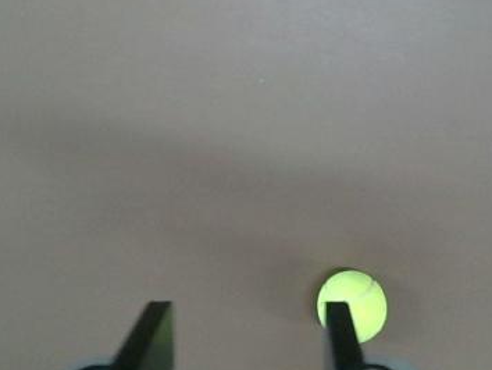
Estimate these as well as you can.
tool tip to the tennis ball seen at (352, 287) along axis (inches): 13.6
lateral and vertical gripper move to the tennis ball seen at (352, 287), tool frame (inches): right 3.1 / down 4.9
